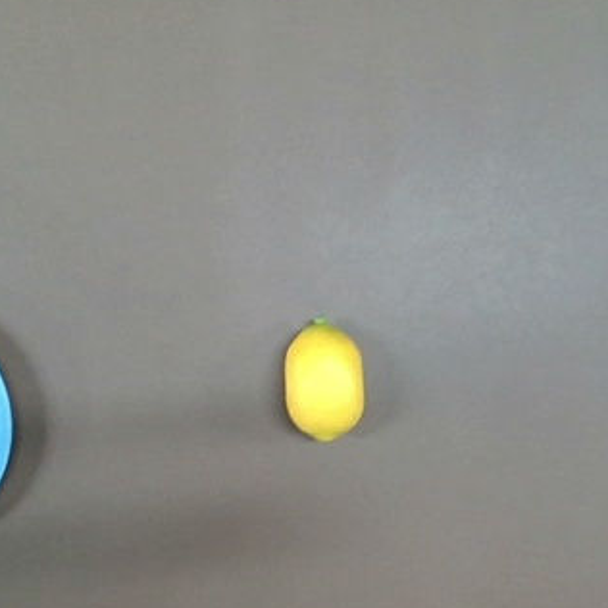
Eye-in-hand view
The breadth of the lemon at (322, 354) is about 56 mm.
